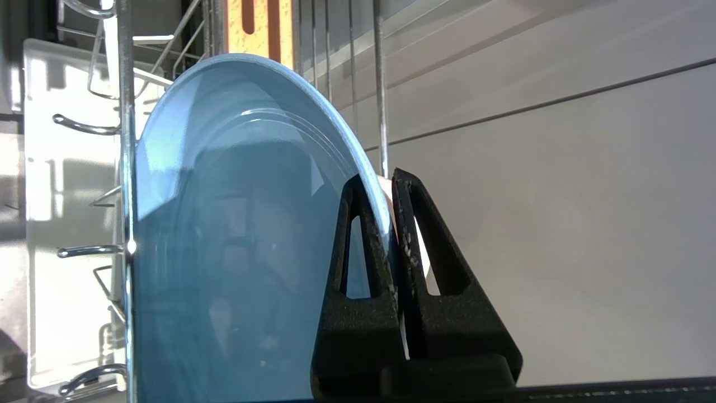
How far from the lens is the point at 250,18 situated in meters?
0.23

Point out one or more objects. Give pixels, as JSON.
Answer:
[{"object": "pale blue plate", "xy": [235, 235]}]

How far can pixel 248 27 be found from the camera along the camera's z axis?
23.1 centimetres

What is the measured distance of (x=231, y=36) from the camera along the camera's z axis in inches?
8.88
